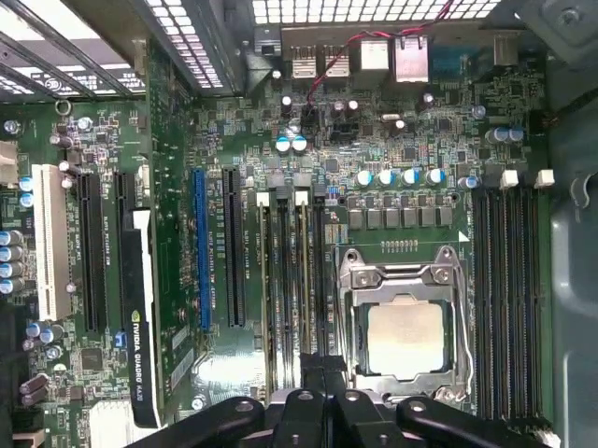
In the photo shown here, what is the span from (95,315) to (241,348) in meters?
0.084

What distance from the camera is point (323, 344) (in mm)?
215

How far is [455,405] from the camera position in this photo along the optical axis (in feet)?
0.704

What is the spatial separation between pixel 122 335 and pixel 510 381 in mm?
224

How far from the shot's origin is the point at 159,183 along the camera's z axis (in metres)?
0.148

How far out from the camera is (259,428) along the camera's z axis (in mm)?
100

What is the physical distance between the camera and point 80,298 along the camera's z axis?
8.40 inches

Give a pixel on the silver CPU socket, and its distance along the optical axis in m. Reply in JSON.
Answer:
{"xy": [404, 337], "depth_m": 0.210}

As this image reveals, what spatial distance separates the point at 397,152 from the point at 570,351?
15.1 centimetres

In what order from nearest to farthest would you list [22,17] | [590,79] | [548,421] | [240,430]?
[240,430] → [22,17] → [590,79] → [548,421]

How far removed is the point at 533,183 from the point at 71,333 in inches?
10.83

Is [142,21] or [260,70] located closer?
[142,21]

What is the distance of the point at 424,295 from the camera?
21.1cm

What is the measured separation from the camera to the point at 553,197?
0.215 metres

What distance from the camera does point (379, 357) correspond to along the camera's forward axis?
0.211 metres

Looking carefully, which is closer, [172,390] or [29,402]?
[172,390]

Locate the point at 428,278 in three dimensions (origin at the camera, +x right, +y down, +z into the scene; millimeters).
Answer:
(76, 28, 214)

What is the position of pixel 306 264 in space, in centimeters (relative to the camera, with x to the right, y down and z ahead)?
(0.5, 2.0, 21.4)
